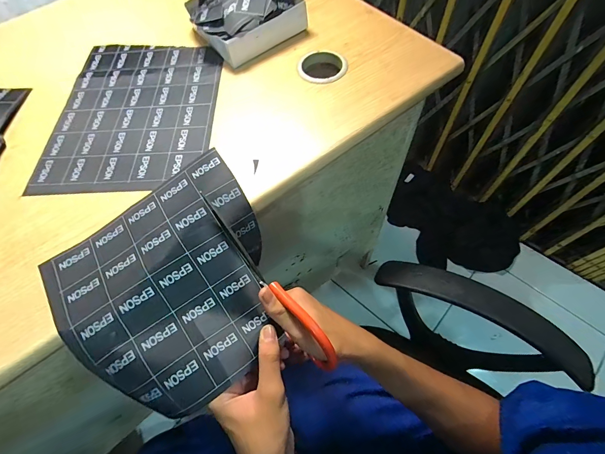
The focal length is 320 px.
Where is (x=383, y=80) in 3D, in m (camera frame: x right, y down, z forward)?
(0.108, -0.194, 0.421)

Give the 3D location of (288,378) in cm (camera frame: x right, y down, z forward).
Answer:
(-2.1, 22.2, 46.7)

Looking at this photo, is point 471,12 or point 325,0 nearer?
point 325,0

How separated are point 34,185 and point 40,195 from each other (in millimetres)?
21

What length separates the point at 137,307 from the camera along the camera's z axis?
29.5cm

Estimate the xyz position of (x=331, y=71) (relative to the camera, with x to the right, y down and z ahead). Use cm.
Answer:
(3.9, -21.0, 42.9)

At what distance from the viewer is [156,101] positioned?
0.43 m

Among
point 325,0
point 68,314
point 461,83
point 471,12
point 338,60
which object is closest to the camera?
point 68,314

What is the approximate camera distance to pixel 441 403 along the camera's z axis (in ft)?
1.07

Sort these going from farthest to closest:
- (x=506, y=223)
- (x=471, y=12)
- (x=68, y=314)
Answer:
(x=506, y=223) > (x=471, y=12) > (x=68, y=314)

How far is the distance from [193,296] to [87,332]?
96mm

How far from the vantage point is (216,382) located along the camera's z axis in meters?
0.28

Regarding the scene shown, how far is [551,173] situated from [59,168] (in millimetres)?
1096

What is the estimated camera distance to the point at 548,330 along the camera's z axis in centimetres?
42.7

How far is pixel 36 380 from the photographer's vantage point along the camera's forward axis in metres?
0.51

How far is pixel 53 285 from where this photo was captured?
31.1 centimetres

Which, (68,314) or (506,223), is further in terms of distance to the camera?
(506,223)

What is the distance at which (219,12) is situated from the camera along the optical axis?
0.42 meters

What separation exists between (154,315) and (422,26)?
92.5 cm

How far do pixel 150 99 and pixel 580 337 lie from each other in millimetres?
1286

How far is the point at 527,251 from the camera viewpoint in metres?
1.03

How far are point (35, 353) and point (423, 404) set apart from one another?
1.240ft
